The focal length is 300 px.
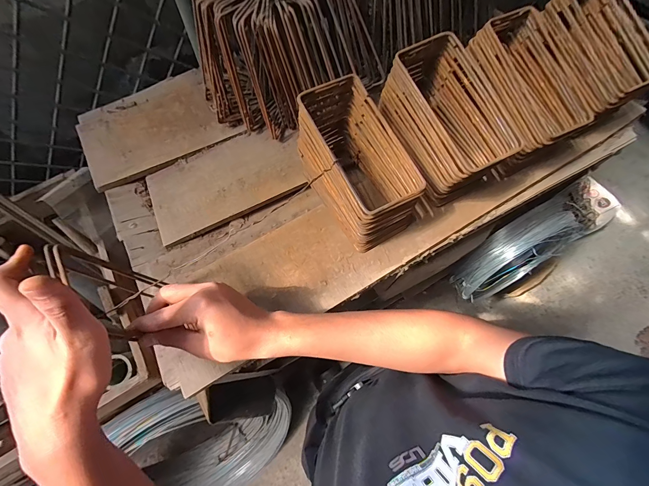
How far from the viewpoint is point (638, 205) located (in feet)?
5.308

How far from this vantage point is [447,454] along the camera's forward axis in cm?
23.4

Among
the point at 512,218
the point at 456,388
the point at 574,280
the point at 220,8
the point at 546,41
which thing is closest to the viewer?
the point at 456,388

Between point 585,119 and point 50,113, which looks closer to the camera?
point 585,119

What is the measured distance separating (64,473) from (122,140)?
56.0cm

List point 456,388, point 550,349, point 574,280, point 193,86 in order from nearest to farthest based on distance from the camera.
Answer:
point 550,349, point 456,388, point 193,86, point 574,280

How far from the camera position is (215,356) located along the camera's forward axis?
317 mm

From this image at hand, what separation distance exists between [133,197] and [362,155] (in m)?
0.423

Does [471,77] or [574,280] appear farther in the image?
[574,280]

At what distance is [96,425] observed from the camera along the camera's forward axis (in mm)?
242

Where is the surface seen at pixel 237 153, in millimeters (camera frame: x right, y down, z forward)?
(-167, -172, 580)

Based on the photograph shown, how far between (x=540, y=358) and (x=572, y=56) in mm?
500

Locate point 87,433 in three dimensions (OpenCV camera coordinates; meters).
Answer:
(-0.183, 0.148, 0.233)

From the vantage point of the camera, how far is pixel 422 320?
34.7 cm

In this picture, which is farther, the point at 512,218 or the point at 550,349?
the point at 512,218

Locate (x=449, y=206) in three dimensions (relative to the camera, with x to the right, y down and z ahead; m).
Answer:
(0.212, -0.061, 0.511)

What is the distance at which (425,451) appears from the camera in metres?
0.257

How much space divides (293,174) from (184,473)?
4.158 feet

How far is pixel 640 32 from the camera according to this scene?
46.6cm

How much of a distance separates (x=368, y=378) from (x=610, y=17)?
692mm

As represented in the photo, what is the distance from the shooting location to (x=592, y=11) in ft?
1.653

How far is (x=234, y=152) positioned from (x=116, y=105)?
295 mm

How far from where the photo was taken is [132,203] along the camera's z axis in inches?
21.68
